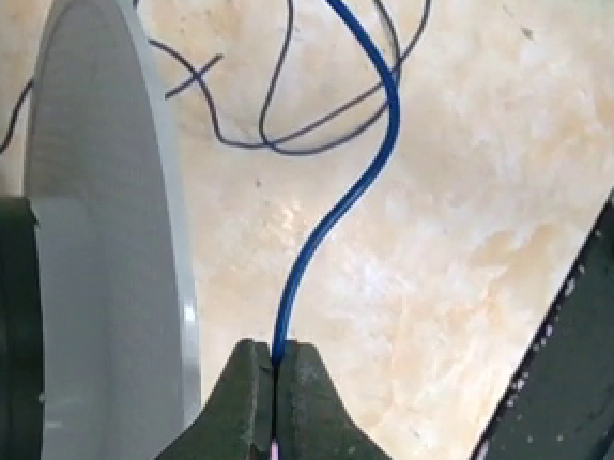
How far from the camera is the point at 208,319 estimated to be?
379 mm

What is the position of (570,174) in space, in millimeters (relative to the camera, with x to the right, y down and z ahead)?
(129, -27, 460)

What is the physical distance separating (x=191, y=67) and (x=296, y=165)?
0.061 meters

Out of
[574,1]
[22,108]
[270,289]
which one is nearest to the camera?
[22,108]

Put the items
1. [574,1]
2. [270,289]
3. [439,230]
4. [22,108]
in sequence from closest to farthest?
[22,108] → [270,289] → [439,230] → [574,1]

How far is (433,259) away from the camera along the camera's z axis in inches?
16.73

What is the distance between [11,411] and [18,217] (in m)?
0.049

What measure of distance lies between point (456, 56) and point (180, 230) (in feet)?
0.952

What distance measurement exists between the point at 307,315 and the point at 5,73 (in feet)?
0.516

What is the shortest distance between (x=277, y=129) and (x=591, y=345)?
194 millimetres

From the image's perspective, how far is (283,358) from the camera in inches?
5.22

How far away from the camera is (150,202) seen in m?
0.181

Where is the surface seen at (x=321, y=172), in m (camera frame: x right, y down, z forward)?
(0.006, -0.025, 0.402)

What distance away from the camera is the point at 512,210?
0.445 metres

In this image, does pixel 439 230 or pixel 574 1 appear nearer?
pixel 439 230

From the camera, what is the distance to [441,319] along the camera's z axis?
1.399 feet

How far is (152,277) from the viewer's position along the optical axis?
0.180 m

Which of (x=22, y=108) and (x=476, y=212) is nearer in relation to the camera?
(x=22, y=108)

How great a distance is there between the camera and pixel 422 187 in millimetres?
424

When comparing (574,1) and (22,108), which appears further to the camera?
(574,1)

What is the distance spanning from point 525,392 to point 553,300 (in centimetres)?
4.7

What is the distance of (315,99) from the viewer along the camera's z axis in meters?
0.402

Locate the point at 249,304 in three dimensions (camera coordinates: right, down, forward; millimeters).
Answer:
(-24, 31, 386)
